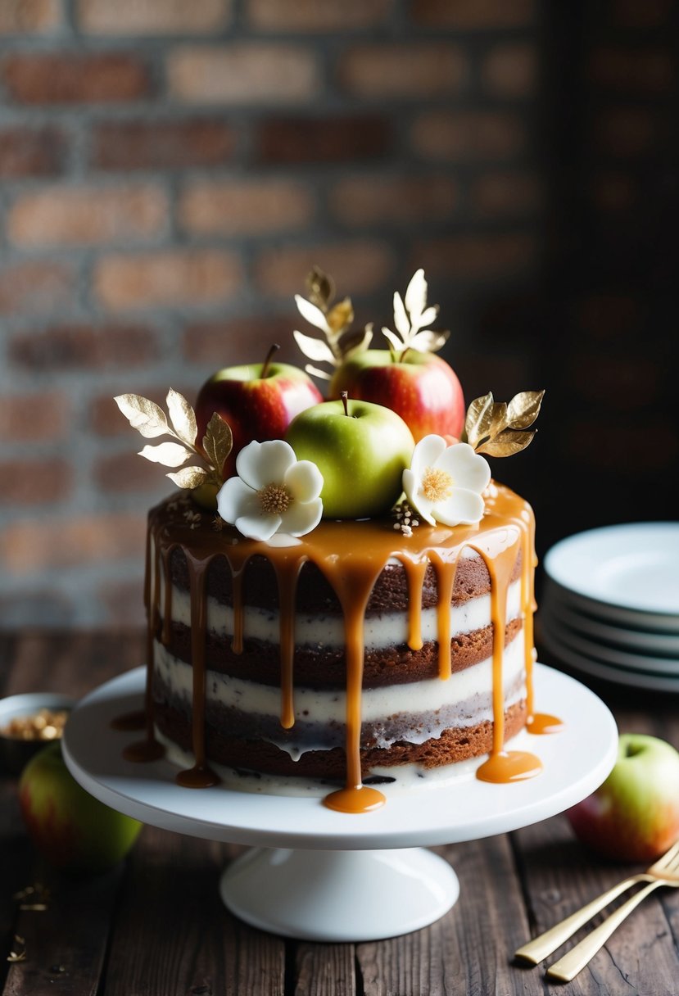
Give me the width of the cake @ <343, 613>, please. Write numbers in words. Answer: two hundred seventeen millimetres
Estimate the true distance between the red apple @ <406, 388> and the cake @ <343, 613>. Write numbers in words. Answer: one hundred thirty-eight millimetres
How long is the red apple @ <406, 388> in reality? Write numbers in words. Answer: seventy-two millimetres
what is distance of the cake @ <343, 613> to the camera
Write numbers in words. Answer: nine hundred thirty millimetres
